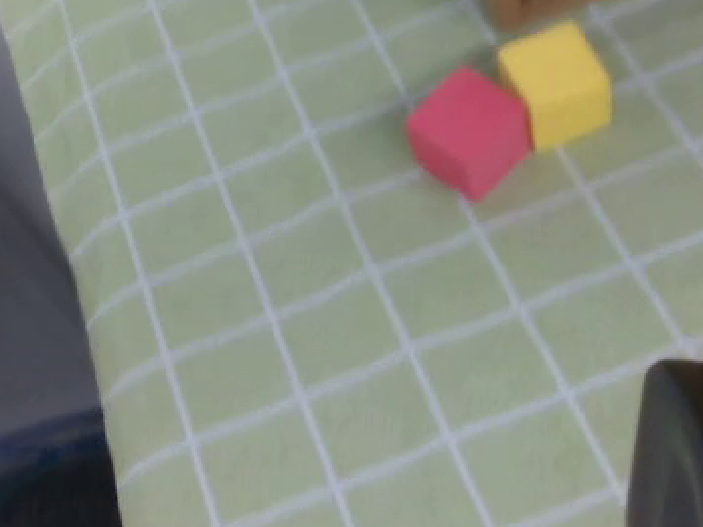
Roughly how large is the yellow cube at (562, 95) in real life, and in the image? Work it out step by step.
Physical size ≈ 4.7 cm
Edges: (538, 35), (579, 135)
Apparent size = sqrt((579 - 538)^2 + (135 - 35)^2) = 108 px
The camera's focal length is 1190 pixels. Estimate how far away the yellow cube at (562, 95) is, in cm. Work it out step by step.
Distance from the camera = focal length * physical size / apparent size = 1190 * 4.7 / 108 = 51.8 cm
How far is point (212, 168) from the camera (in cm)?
56.0
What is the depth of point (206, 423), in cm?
48.8
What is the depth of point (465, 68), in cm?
51.1
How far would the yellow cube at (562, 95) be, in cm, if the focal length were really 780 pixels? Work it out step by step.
Distance from the camera = focal length * physical size / apparent size = 780 * 4.7 / 108 = 33.9 cm
